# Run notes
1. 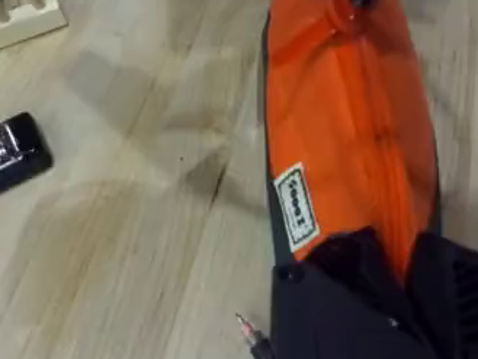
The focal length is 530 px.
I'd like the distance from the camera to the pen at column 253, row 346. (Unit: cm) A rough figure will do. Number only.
25
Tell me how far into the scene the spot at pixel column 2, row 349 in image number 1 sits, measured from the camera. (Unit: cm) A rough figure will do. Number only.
27
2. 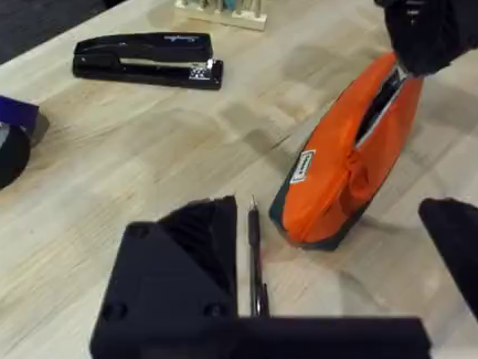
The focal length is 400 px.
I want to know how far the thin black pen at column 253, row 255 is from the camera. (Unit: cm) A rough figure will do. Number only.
39
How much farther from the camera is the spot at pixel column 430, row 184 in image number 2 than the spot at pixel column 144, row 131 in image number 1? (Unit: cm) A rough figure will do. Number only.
11
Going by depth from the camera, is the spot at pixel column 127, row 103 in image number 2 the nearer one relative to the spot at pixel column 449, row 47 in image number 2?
no
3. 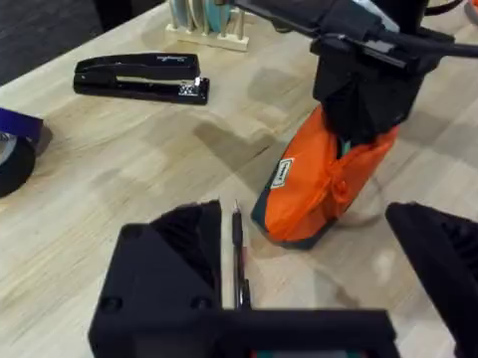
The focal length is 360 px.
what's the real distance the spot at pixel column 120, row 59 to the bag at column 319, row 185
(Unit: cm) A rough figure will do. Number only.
30
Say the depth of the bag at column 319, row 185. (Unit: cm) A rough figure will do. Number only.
34
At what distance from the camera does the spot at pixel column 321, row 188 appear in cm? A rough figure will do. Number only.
34
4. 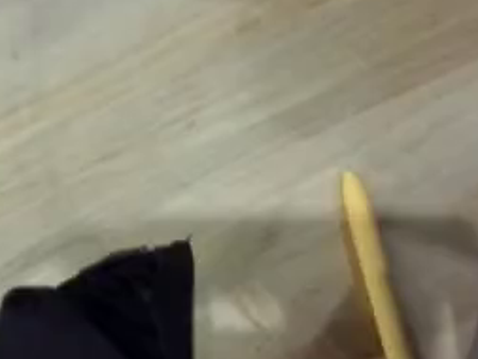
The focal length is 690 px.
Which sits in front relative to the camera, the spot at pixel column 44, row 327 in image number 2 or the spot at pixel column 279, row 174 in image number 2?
spot at pixel column 44, row 327 in image number 2
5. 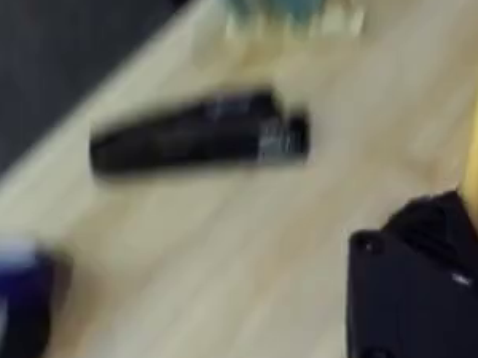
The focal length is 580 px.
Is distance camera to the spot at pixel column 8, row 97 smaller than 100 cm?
no
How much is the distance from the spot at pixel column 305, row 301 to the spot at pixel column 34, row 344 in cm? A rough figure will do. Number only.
20
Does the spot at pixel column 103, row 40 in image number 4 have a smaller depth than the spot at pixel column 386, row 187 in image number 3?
yes
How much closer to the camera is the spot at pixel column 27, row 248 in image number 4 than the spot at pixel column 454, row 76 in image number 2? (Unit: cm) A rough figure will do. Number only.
23
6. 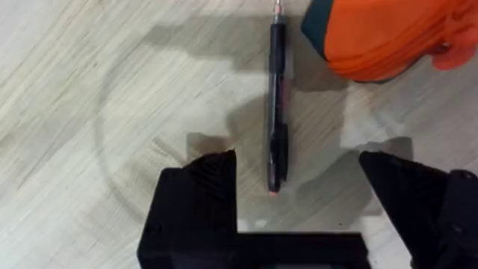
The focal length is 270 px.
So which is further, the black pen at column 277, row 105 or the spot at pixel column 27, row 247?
spot at pixel column 27, row 247
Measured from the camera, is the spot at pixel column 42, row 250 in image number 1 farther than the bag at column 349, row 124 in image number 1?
yes
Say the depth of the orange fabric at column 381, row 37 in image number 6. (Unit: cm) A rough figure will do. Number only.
14
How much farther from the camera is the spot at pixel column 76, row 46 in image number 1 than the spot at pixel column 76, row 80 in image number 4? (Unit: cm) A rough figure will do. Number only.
8
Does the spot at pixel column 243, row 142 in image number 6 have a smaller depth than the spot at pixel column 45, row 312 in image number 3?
yes
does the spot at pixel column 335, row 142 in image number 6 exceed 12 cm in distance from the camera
yes
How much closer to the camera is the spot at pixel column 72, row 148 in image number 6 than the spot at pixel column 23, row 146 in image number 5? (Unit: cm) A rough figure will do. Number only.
161
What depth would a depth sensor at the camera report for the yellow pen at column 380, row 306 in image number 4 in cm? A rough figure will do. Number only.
26
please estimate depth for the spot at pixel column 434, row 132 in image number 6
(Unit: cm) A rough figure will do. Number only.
21
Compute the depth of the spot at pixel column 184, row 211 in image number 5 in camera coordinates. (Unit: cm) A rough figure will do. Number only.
48
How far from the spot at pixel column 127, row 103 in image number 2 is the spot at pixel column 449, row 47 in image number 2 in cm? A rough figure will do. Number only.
35
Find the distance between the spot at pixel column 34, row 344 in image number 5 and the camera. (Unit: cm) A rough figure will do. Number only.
45
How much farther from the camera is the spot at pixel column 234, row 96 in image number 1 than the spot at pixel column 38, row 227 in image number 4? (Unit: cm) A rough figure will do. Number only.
5
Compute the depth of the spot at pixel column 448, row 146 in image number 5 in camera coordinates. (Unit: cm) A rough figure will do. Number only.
42
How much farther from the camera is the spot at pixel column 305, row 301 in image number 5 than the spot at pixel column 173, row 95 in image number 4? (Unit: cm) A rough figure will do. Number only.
12
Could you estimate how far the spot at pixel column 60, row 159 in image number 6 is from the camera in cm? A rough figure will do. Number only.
23
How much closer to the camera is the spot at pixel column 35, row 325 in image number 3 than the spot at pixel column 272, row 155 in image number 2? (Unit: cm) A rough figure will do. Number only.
10
